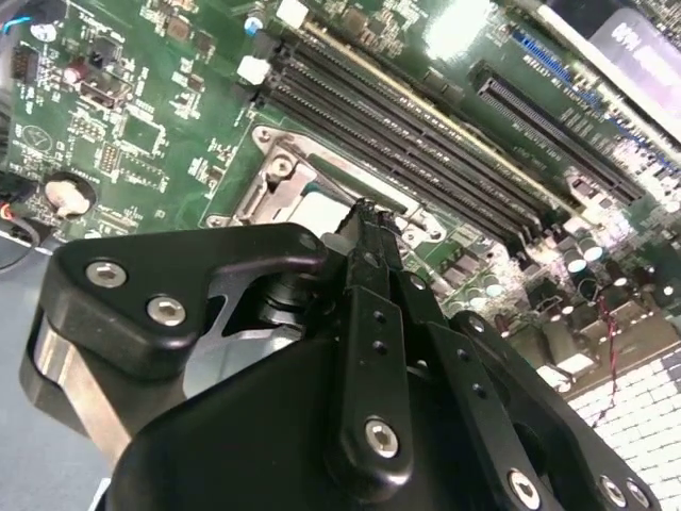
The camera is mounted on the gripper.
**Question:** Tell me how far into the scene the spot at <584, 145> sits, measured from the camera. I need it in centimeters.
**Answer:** 16.8 cm

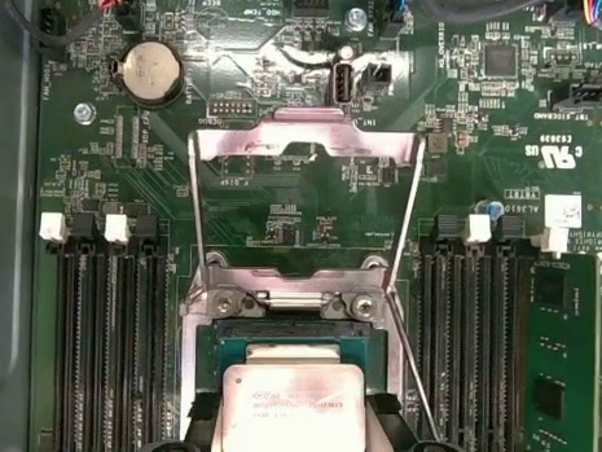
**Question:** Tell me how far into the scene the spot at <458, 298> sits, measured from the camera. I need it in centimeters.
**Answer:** 18.0 cm

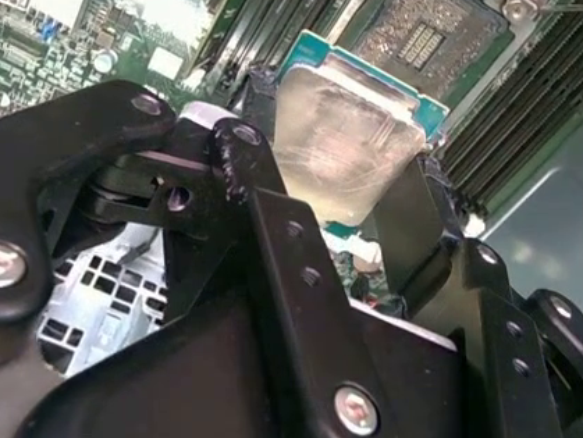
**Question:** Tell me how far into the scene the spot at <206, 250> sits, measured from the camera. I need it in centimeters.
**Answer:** 10.2 cm

